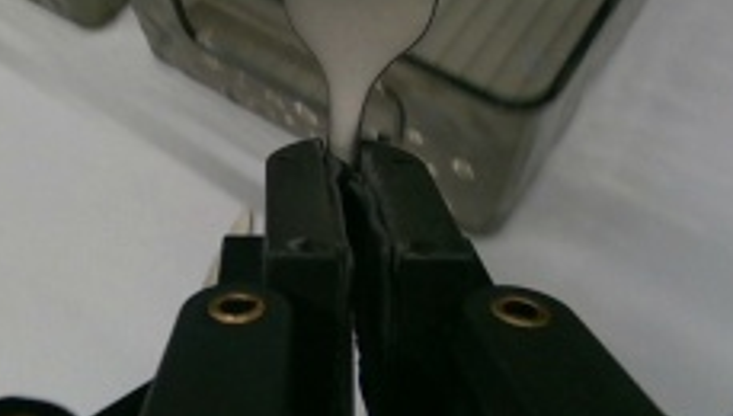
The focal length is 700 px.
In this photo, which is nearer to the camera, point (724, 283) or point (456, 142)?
point (456, 142)

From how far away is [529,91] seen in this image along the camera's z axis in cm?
25.2

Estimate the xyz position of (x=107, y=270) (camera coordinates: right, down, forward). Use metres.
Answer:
(-0.085, 0.021, 0.223)

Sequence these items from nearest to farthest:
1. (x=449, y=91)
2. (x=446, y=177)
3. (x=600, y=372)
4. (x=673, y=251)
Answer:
(x=600, y=372) < (x=449, y=91) < (x=446, y=177) < (x=673, y=251)

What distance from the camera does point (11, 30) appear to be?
10.64 inches

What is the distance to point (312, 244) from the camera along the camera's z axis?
7.7 cm

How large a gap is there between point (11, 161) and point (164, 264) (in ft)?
0.251

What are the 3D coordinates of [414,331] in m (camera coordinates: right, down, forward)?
(0.005, 0.013, 0.076)

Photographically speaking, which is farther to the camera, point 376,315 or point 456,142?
point 456,142

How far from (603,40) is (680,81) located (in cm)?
7.3

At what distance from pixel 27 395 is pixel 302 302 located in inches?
6.62

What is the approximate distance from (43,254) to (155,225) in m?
0.039

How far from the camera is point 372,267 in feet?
0.269

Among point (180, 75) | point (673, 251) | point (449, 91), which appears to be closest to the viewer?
point (449, 91)

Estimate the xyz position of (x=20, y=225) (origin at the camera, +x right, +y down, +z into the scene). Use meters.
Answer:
(-0.120, 0.007, 0.230)

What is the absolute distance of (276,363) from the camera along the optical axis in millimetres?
62

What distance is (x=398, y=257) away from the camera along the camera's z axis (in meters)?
0.075

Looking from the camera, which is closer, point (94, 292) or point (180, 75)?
point (94, 292)

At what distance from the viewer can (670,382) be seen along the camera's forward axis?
20.6cm

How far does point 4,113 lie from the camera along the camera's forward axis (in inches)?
9.91

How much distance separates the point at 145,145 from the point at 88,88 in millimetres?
38

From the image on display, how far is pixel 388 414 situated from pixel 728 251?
17.9 cm

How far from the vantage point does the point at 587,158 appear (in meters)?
0.239
